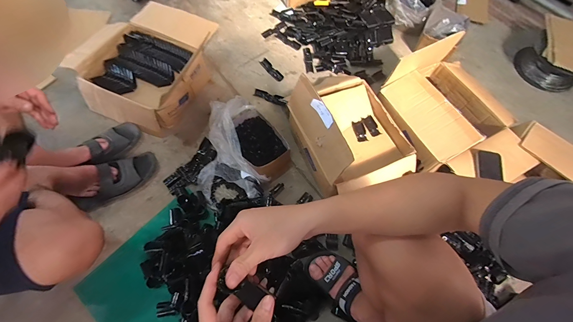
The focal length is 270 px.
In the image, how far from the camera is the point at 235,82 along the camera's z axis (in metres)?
1.055

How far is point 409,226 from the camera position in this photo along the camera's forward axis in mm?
368

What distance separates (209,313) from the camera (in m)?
0.322

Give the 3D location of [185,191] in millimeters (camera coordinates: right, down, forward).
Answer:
(-321, 96, 857)

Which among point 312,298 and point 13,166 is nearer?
point 13,166

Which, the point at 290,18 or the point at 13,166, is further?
the point at 290,18

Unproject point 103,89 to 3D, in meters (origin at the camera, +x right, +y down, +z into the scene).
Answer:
(-0.589, -0.230, 0.867)

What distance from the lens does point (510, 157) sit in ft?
2.648

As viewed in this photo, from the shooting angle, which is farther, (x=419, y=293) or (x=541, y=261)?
(x=419, y=293)

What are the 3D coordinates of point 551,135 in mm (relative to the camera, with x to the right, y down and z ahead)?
(830, -81, 846)

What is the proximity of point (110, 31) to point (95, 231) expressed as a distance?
2.619ft

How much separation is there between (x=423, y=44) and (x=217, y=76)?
0.835m

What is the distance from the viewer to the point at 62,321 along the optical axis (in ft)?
2.311

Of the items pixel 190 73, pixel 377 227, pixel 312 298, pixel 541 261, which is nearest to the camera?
pixel 541 261

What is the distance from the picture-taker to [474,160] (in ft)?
2.596

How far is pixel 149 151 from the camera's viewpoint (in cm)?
91.1

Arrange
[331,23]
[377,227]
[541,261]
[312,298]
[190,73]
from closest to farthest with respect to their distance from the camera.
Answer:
[541,261] < [377,227] < [312,298] < [190,73] < [331,23]

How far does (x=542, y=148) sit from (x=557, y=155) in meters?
0.047

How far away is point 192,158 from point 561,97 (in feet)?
4.842

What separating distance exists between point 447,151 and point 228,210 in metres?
0.666

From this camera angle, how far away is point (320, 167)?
2.578 ft

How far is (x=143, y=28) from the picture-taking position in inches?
39.11

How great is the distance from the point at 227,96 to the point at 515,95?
3.744ft
